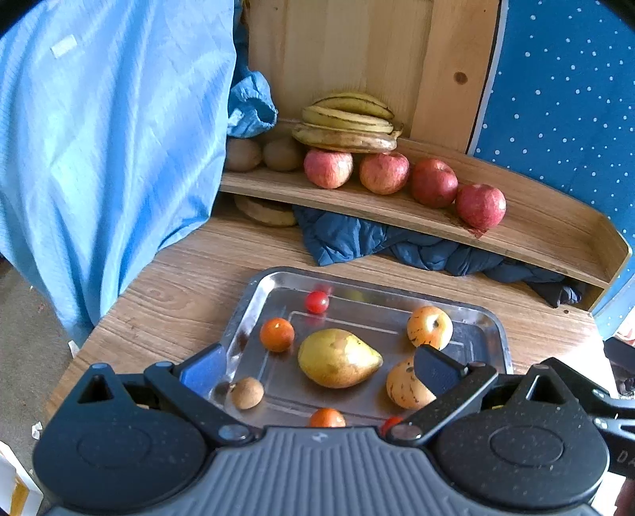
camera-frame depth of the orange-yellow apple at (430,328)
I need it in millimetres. Maybe 269 millimetres.
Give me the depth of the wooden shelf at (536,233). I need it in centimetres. Looks like 36.0 centimetres.
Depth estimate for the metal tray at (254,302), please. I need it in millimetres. The camera is 305 millimetres from the metal tray at (254,302).
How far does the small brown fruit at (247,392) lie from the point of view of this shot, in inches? Its depth is about 8.7 inches.
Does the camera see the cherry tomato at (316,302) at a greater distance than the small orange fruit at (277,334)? Yes.
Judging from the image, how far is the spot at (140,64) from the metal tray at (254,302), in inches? Roughly 11.5 inches in a straight line.
